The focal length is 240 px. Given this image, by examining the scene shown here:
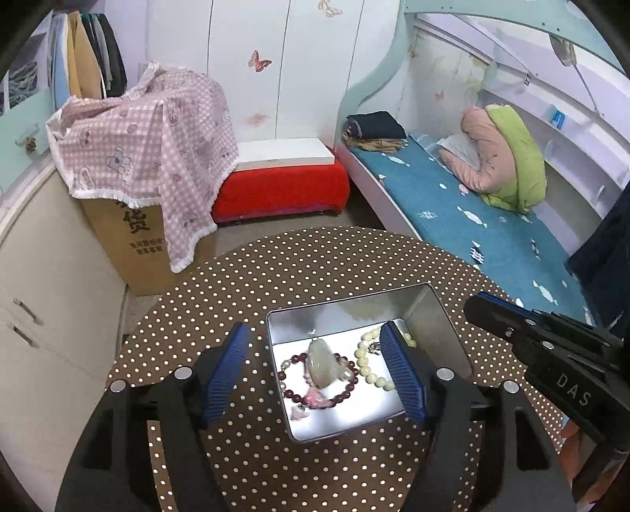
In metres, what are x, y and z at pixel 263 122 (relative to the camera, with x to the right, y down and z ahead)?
(-0.312, -0.839, 1.245)

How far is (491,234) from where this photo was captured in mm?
894

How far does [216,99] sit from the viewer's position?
0.869m

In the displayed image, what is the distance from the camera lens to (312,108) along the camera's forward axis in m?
1.250

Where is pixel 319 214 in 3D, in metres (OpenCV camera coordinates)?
(0.021, -0.311, 1.500)

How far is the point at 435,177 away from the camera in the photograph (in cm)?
116.1

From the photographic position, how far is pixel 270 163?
1147 millimetres

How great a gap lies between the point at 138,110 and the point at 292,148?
0.930 meters

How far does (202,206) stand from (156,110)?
353mm

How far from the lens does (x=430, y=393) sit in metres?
0.068

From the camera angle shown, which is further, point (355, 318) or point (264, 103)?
point (264, 103)

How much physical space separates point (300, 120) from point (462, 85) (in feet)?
4.213

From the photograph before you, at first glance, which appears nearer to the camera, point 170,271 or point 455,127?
point 170,271

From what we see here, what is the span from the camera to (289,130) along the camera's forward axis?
1336mm

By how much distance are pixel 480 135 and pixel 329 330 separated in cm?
145.5

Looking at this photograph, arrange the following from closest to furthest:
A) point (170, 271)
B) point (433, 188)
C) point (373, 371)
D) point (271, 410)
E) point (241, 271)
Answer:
point (271, 410) → point (373, 371) → point (241, 271) → point (170, 271) → point (433, 188)

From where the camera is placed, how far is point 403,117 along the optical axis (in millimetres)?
1392
